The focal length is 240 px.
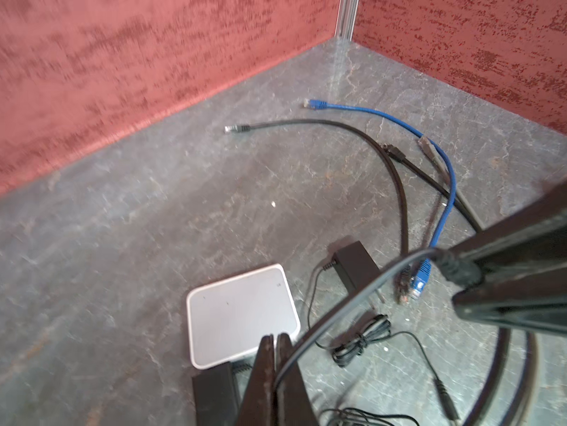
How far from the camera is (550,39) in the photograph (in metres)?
0.417

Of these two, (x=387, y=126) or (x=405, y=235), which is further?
(x=387, y=126)

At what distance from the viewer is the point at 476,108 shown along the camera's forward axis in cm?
45.1

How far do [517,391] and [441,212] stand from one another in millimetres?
183

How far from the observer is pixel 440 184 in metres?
0.355

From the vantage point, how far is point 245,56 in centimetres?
51.1

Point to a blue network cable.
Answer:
(379, 114)

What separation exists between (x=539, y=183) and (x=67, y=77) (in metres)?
0.699

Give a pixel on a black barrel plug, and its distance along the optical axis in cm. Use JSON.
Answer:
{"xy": [460, 271], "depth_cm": 8.4}

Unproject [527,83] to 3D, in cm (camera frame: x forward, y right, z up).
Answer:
(46.2, 45.4, 22.5)

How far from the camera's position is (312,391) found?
0.727 feet

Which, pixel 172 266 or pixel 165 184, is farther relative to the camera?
pixel 165 184

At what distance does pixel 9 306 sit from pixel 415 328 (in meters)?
0.444

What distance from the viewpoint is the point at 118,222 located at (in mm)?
317

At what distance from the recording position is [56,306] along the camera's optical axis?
0.847 ft

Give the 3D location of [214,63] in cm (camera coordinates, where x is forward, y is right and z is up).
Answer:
(47.4, -14.0, 28.0)

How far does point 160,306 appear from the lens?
0.851 feet

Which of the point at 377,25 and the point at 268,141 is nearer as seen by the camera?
the point at 268,141

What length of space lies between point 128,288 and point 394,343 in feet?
0.964

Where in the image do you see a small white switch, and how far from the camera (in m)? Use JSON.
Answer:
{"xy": [239, 310], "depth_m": 0.237}
